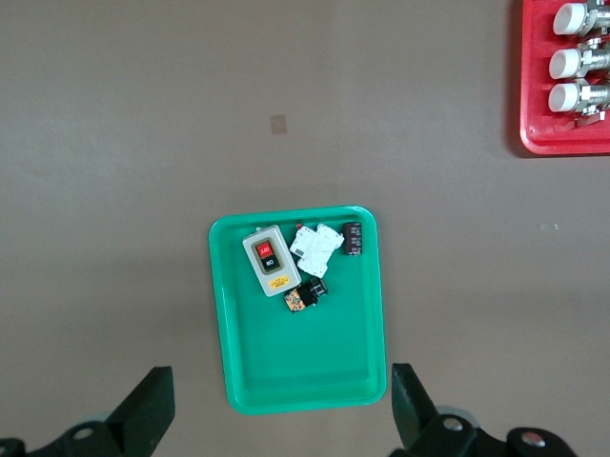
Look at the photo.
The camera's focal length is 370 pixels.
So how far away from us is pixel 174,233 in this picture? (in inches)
The depth is 23.6in.
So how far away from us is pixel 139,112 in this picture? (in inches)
The depth is 22.7in.
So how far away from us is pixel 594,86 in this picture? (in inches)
The depth is 21.7in.
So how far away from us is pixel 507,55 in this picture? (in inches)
The depth is 22.5in.
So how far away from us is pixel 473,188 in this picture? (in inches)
The depth is 23.5in.
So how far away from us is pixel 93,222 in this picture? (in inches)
The depth is 23.5in.
